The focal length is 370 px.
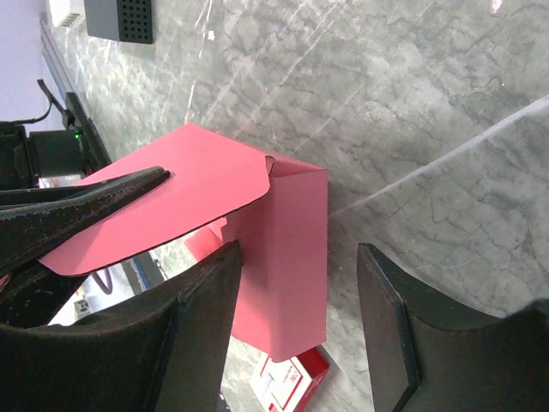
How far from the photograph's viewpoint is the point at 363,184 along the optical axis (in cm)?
16.1

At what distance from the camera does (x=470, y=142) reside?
11.9cm

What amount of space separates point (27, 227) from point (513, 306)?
0.491ft

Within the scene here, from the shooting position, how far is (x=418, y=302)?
0.262 ft

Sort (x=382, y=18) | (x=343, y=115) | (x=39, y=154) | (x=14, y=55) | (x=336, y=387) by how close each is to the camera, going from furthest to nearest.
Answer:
(x=14, y=55) > (x=39, y=154) > (x=336, y=387) > (x=343, y=115) > (x=382, y=18)

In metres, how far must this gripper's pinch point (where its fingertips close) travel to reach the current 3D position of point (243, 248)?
0.023

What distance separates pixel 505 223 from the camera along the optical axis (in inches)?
4.48

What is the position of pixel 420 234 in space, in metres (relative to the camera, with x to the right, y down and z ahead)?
(0.057, 0.011, 0.141)

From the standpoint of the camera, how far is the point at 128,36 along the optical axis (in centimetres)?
30.4

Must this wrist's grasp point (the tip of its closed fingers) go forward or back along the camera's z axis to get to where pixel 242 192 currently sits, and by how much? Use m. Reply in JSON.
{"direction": "back", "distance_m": 0.022}

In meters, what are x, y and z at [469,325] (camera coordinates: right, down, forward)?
(0.034, 0.021, 0.061)

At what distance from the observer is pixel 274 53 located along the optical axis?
193mm

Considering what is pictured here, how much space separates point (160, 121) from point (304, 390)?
24.8 centimetres

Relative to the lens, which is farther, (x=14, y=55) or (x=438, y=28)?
(x=14, y=55)

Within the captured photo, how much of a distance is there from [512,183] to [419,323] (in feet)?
0.246

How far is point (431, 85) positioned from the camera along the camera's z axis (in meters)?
0.126

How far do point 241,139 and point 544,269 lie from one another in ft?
0.575

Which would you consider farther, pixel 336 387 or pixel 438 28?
pixel 336 387

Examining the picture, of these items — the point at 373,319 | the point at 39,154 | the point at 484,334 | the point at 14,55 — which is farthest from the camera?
the point at 14,55

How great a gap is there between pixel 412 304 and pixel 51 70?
774mm

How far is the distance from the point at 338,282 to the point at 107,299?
1.936 feet

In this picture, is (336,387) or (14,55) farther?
(14,55)

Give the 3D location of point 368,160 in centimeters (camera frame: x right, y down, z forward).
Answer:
(4.0, -2.0, 15.6)

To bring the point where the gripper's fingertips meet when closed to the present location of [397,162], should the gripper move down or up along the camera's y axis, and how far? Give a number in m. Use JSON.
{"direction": "up", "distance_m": 0.035}

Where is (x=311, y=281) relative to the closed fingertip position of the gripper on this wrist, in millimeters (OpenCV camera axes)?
(5, 13, 5)

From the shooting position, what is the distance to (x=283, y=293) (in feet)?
0.487

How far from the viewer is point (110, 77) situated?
1.406 feet
